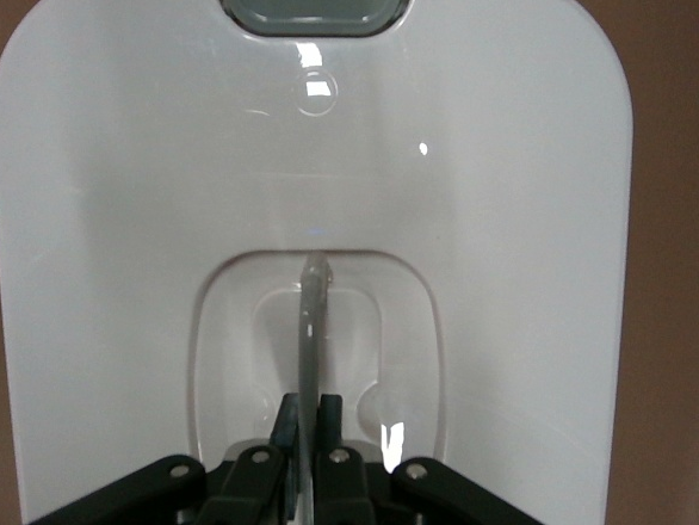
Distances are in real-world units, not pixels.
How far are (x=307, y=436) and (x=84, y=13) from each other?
15.9cm

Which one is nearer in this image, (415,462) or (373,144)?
(415,462)

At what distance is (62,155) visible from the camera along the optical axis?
161 mm

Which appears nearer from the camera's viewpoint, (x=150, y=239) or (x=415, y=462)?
(x=415, y=462)

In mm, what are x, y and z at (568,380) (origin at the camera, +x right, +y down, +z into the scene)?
(83, 44, 176)

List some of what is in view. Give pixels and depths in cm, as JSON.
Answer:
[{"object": "lid", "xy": [110, 210], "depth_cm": 16.6}]

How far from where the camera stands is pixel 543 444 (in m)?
0.179

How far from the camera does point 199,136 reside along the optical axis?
6.44 inches

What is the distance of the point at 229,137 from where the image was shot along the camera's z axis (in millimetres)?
164

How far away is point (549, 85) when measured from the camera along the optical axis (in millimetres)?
161

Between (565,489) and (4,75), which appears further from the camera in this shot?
(565,489)

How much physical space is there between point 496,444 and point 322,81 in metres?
0.150

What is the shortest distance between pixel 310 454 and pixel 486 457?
0.267 feet

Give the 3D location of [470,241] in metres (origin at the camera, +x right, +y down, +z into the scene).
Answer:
(0.044, -0.008, 0.169)

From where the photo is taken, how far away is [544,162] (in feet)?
0.539

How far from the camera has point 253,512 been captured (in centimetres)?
9.1

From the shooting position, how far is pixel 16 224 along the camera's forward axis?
0.164m

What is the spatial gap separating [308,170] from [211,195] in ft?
0.120
